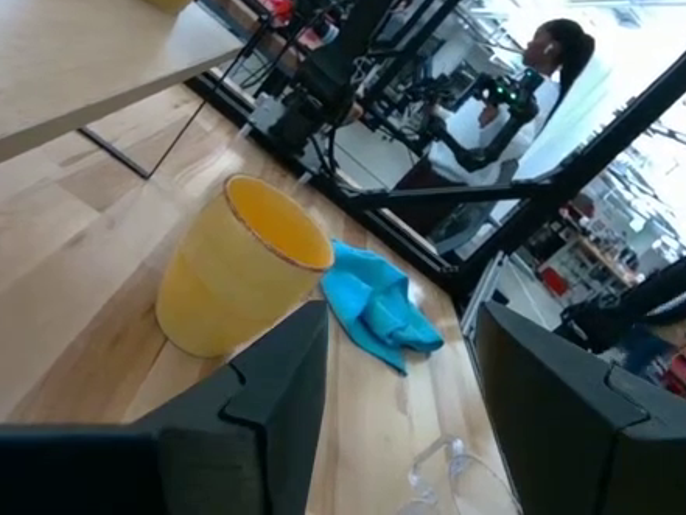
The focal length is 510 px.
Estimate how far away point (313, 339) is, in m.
0.085
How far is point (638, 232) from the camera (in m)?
3.926
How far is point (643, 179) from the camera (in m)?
3.983
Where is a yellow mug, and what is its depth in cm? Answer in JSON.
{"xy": [252, 259], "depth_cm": 29.5}
